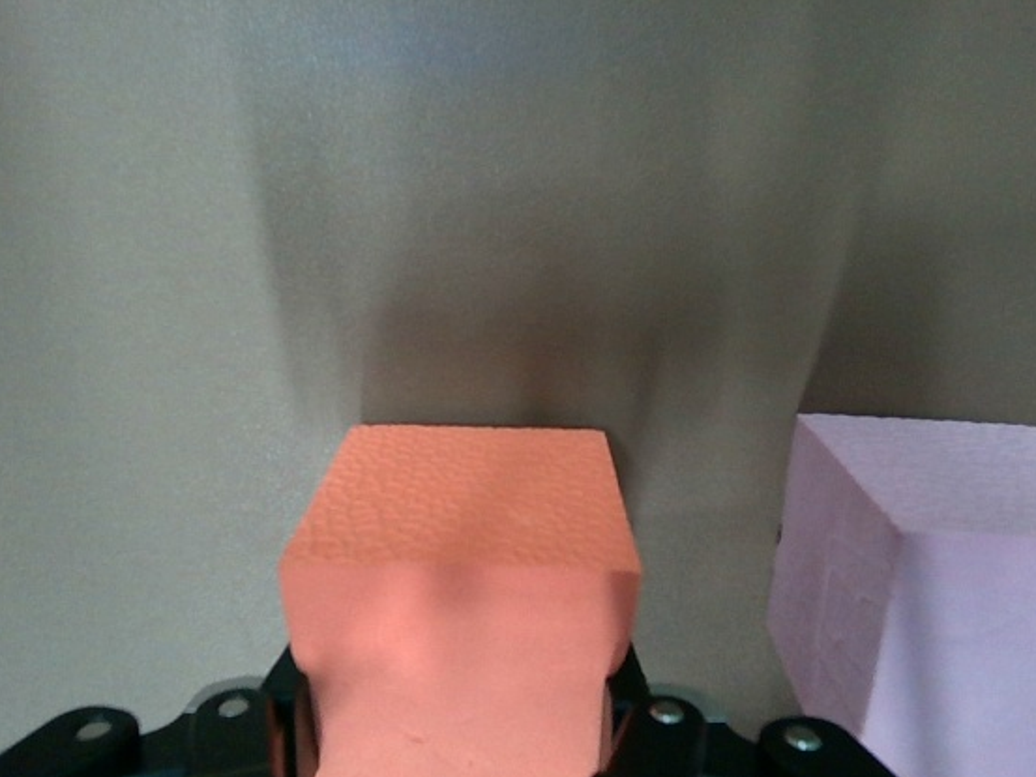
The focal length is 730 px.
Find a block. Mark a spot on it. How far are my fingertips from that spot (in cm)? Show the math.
Where the fingertips would meet: at (466, 668), depth ≈ 16.4 cm
Block: at (461, 562), depth ≈ 11.6 cm
Forward = object depth − fingertip depth = 11.6 − 16.4 = -4.8 cm
Right of the fingertips ≈ 0.2 cm
Down from the fingertips ≈ -3.5 cm
Total distance = √(forward² + right² + down²) = √((-4.8)² + 0.2² + (-3.5)²) = 5.9 cm
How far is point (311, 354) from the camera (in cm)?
17.1
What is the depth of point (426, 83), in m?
0.153
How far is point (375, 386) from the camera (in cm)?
17.3
